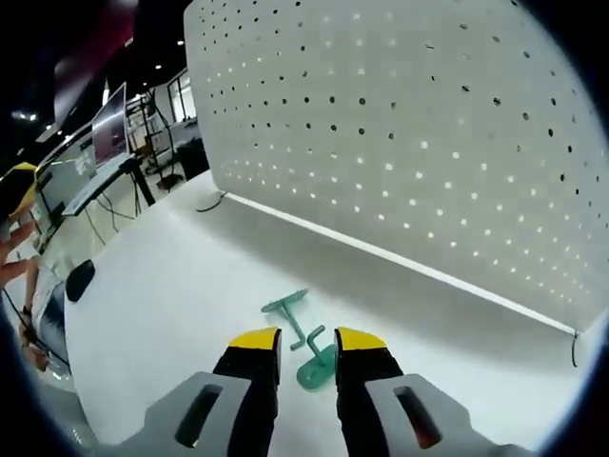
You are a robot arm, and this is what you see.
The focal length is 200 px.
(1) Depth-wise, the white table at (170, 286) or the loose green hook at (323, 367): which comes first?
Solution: loose green hook
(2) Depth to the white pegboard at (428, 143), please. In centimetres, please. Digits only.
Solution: 11.6
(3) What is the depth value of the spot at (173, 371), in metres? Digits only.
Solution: 0.121
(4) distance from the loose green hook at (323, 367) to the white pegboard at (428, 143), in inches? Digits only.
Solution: 7.2
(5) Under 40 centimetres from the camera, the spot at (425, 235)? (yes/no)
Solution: yes
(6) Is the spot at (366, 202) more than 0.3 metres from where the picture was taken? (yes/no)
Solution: no
